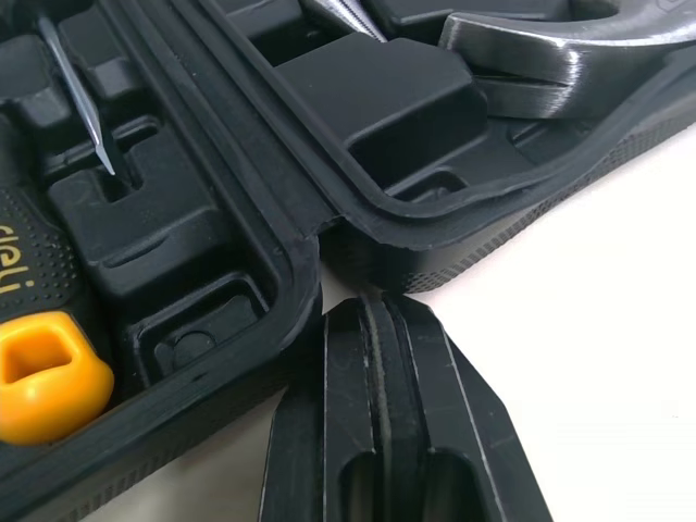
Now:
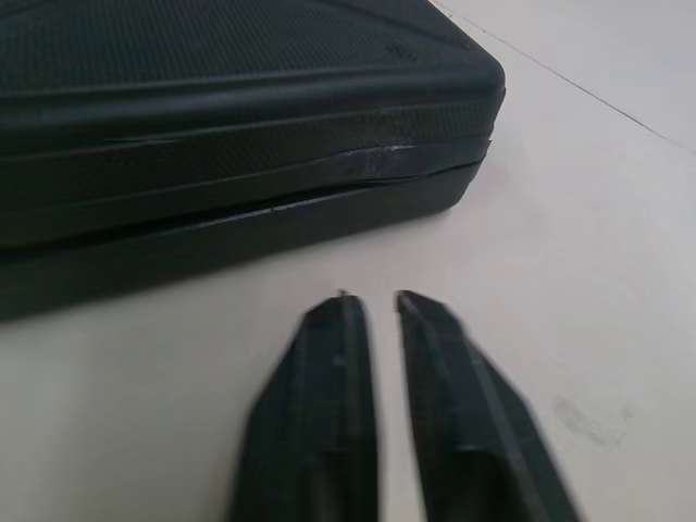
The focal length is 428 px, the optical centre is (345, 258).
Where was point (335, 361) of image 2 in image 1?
on the gripper
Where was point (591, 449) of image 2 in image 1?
out of view
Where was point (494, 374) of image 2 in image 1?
on the gripper
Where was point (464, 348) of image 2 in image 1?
on the gripper
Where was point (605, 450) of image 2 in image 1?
out of view
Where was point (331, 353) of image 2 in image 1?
on the gripper
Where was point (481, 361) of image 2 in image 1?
on the gripper
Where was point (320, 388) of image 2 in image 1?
on the gripper
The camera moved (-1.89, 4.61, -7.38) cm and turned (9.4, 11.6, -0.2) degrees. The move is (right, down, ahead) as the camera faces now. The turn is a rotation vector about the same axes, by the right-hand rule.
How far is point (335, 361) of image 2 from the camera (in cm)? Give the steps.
Same point in image 1: it moves with the camera, so can't triangulate
Estimated depth ~ 6.8 cm
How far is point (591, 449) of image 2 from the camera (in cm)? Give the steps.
Same point in image 1: out of view, so can't triangulate
Estimated depth ~ 12.6 cm
